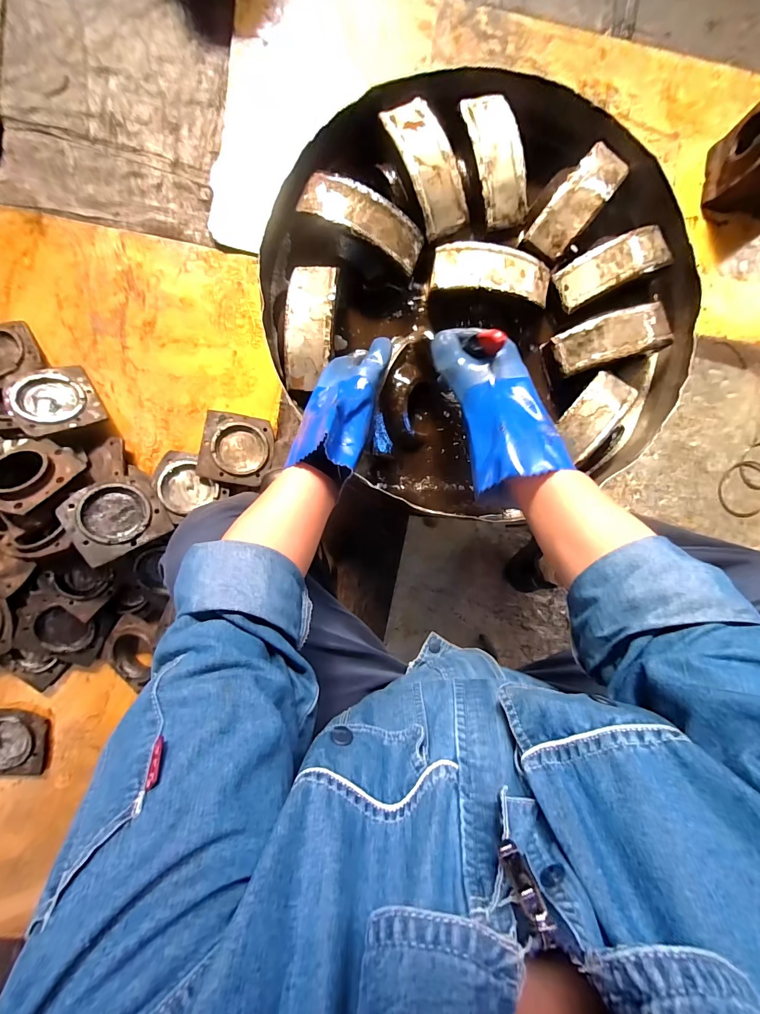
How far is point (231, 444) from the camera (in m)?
0.813
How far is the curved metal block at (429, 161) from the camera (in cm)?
47.2
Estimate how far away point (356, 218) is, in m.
0.454
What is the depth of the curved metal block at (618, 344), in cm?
49.7
